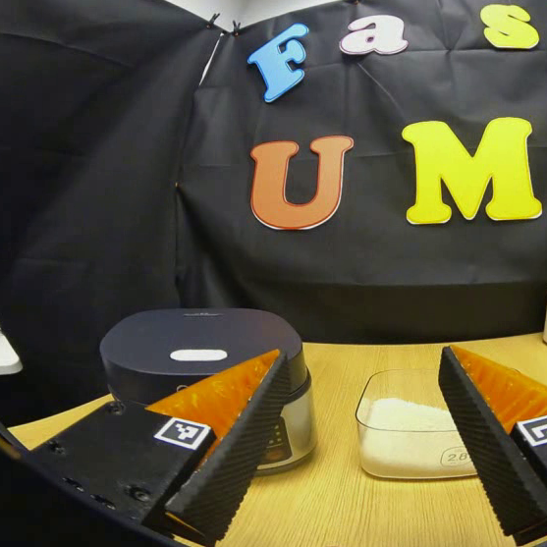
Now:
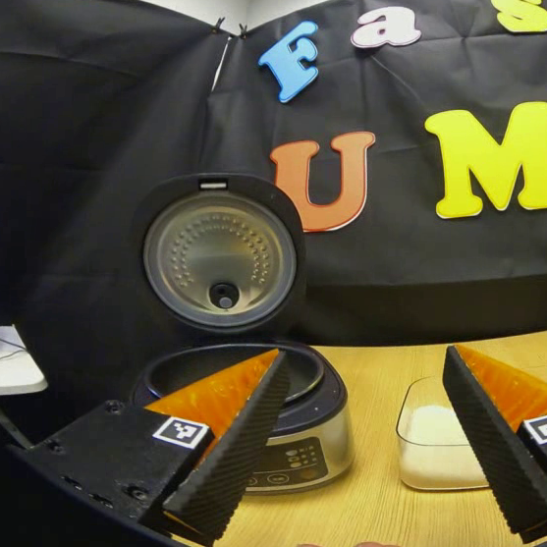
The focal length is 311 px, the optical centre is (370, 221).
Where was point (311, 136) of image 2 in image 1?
[292, 137]
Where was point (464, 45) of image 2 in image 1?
[447, 58]
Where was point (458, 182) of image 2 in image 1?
[429, 190]
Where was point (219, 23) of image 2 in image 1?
[214, 18]
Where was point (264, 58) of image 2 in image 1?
[253, 57]
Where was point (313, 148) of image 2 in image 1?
[293, 149]
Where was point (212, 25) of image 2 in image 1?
[207, 20]
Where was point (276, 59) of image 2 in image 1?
[265, 59]
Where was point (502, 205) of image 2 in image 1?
[470, 215]
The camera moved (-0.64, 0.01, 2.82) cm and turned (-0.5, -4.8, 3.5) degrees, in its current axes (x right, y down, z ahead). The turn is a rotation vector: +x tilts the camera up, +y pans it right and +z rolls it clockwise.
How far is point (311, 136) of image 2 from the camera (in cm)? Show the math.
In image 1: (292, 137)
Lens distortion: too large to triangulate
Estimated depth ≈ 87.1 cm
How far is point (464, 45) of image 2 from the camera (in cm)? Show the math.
In image 1: (447, 58)
Lens distortion: too large to triangulate
Estimated depth ≈ 71.5 cm
